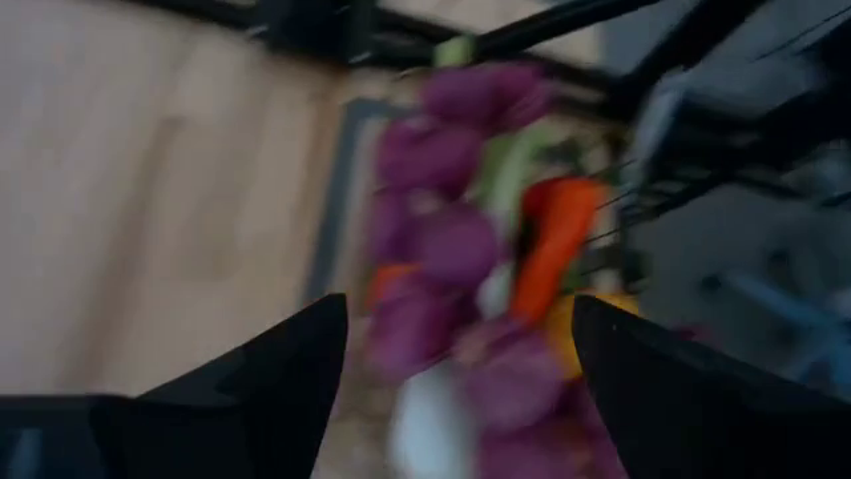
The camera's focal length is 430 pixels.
Is the carrot at column 577, row 193 on the gripper's right or left side?
Right

Tell me if the tool tip is pointed at the produce at column 456, row 245 with no more than 1 in of miss.
Yes

